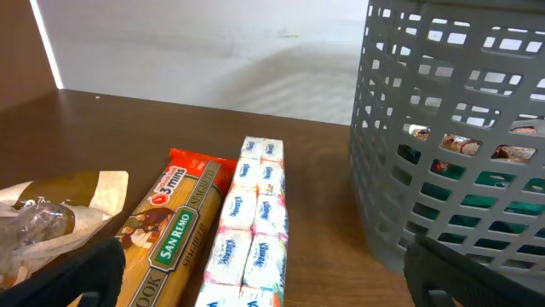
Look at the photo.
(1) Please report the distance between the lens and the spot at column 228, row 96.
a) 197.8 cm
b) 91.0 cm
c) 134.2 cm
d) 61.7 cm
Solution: d
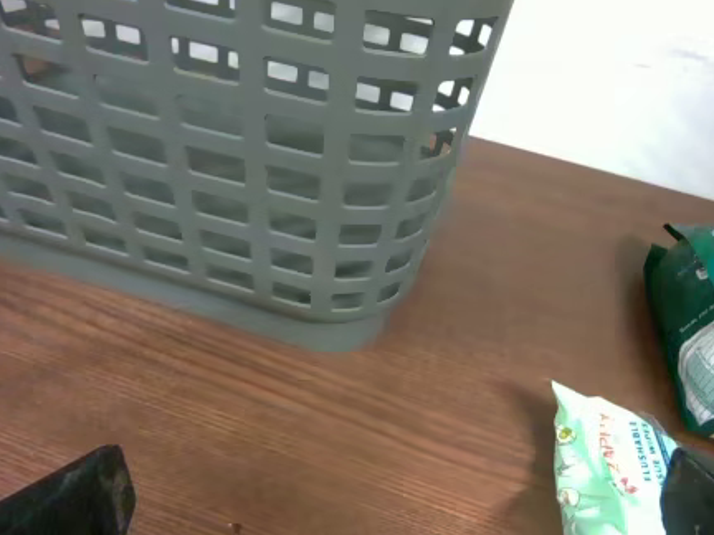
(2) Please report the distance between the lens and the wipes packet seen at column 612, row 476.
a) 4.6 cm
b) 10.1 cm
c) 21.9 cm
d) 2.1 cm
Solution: c
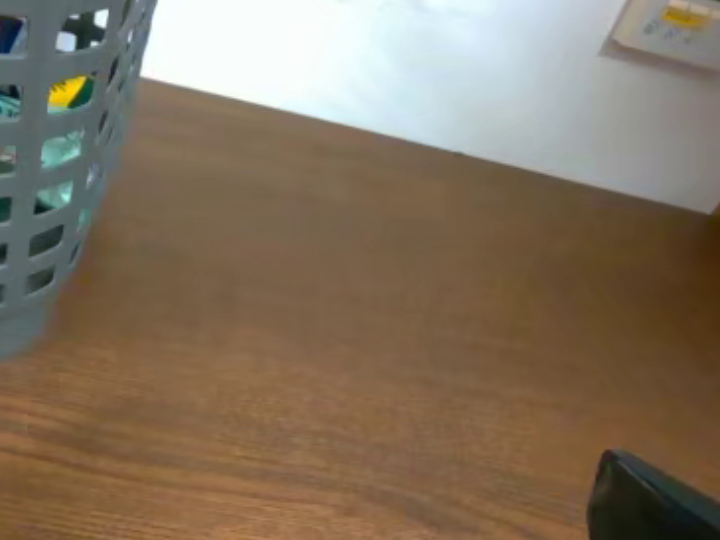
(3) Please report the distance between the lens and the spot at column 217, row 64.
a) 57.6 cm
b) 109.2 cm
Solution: a
